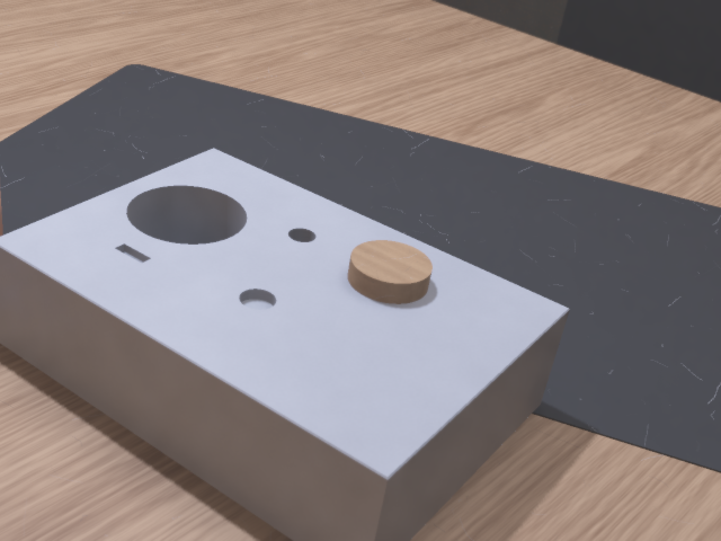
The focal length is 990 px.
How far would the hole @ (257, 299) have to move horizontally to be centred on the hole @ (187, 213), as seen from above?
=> approx. 68 millimetres
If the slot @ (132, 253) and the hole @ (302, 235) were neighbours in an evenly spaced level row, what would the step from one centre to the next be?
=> approx. 72 millimetres
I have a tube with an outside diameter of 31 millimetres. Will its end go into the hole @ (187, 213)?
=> yes
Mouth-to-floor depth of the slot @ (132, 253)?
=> approx. 4 millimetres
